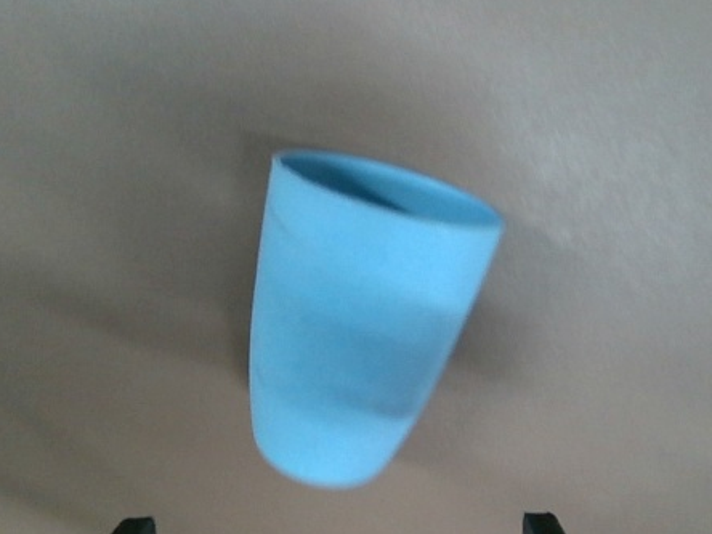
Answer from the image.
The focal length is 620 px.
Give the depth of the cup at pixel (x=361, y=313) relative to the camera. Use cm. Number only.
18.0

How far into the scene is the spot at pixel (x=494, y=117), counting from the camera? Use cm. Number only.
23.2

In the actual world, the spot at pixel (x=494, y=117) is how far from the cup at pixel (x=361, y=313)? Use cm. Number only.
9.9

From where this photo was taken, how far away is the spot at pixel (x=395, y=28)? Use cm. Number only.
23.0

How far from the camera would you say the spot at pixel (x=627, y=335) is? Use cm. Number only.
24.2

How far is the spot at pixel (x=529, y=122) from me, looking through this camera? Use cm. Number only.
23.0

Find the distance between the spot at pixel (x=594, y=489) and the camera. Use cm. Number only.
25.9

